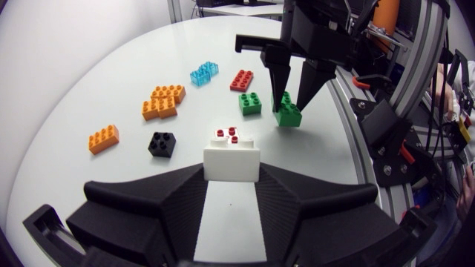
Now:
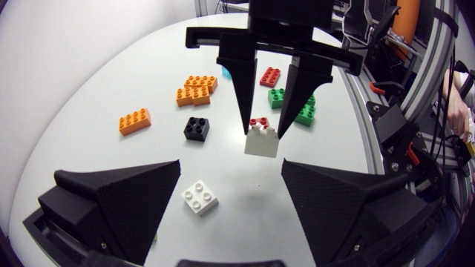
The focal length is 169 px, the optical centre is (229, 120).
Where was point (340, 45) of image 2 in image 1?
hidden
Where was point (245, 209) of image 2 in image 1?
[216, 231]
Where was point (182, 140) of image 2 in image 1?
[148, 157]
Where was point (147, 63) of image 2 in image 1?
[119, 75]
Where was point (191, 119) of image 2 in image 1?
[155, 134]
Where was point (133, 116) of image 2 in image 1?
[101, 133]
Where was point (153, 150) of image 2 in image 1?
[120, 169]
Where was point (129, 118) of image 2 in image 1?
[97, 136]
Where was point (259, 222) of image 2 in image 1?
[232, 244]
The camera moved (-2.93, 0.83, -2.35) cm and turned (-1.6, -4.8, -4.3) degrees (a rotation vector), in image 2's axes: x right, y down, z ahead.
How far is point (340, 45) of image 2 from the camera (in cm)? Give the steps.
Same point in image 1: hidden, so can't triangulate
Depth ≈ 51.2 cm
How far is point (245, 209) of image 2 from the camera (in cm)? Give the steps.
Same point in image 1: (216, 231)
Lens distortion: too large to triangulate
Depth ≈ 18.3 cm
